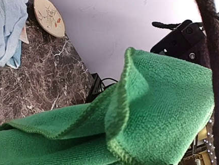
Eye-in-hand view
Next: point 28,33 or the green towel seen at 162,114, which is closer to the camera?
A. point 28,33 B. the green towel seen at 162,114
B.
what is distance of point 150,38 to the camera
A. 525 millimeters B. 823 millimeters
B.
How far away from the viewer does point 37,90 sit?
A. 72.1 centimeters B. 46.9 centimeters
B.
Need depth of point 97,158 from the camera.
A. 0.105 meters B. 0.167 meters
A.
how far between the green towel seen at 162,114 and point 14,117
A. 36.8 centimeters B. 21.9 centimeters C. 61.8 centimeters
A.
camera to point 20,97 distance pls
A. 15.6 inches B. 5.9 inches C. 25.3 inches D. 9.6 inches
A.
